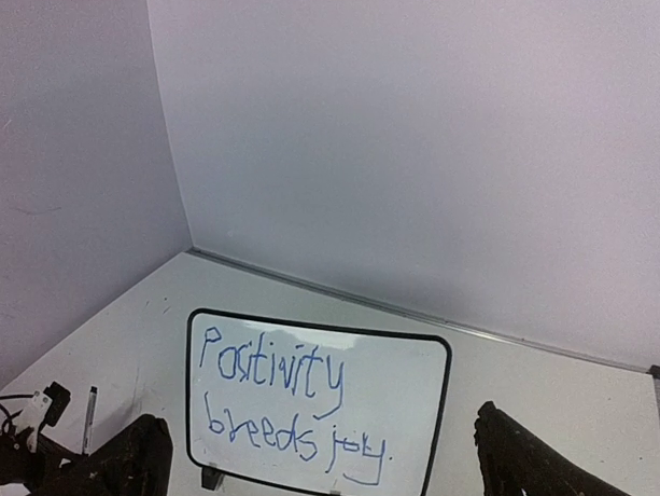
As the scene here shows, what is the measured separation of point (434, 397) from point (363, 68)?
46.7 centimetres

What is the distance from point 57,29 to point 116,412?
726 millimetres

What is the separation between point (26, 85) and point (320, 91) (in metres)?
0.564

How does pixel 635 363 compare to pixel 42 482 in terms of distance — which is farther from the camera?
pixel 635 363

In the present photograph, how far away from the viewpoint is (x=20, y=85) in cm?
48.0

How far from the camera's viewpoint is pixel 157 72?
752 mm

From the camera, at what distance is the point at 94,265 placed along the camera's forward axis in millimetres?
724

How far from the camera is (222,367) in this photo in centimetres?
40.4

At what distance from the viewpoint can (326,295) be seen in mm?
749

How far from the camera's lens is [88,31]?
0.570 meters

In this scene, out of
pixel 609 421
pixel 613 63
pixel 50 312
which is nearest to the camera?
pixel 613 63

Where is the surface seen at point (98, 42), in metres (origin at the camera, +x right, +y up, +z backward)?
(-0.487, 0.440, -0.600)

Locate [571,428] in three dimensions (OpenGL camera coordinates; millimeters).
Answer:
(363, -266, -429)

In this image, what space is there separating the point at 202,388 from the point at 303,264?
433mm

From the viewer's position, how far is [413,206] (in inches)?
23.81

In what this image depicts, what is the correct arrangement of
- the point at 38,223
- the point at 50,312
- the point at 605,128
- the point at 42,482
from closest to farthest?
the point at 42,482, the point at 605,128, the point at 38,223, the point at 50,312

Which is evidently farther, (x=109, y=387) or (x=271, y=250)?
(x=271, y=250)

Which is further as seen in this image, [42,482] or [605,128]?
[605,128]

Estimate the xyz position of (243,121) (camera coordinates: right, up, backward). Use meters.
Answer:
(-0.170, 0.251, -0.694)

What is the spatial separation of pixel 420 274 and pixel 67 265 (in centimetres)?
73.0

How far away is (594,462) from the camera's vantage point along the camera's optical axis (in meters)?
0.373

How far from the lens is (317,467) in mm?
378

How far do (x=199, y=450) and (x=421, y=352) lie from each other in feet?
0.987
